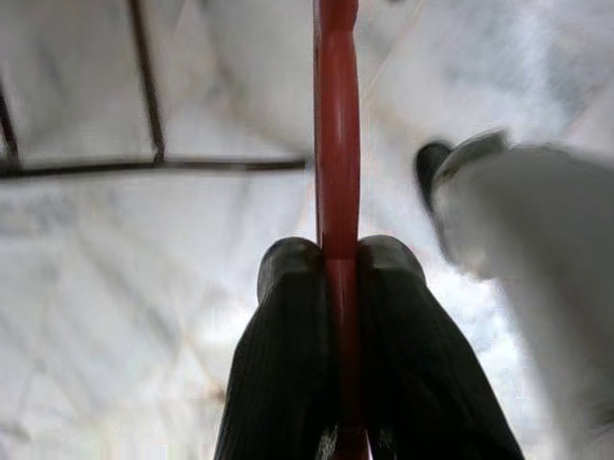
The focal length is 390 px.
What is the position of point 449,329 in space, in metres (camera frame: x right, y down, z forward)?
(0.023, 0.016, 0.064)

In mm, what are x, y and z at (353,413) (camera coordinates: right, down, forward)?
(8, 34, 73)

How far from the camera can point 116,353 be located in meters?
0.818

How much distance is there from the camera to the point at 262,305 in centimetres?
7.7

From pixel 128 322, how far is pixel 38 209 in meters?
0.293

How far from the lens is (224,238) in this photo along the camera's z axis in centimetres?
66.5

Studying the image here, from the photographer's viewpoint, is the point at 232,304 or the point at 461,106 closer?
the point at 461,106

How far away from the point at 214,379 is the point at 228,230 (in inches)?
12.39

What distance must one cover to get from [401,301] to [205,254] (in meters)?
0.648

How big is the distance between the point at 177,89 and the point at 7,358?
769mm

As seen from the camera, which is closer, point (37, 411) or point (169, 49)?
point (169, 49)

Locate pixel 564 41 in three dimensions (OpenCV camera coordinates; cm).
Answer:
(32.7, -25.1, 49.0)

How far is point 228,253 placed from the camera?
2.204ft

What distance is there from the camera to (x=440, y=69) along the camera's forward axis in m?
0.527

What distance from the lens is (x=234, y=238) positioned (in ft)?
2.170

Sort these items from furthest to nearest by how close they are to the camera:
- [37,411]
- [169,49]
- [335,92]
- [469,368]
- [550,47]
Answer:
[37,411] > [169,49] > [550,47] > [335,92] > [469,368]

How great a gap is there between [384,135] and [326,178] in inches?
19.95

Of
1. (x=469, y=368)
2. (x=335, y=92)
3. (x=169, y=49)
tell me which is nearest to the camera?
(x=469, y=368)

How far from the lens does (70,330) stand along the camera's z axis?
83.5cm

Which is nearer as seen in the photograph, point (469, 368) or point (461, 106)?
point (469, 368)

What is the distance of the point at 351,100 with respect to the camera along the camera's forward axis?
8.6cm

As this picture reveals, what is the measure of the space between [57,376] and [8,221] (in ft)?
1.187

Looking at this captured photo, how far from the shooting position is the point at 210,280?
69.5cm
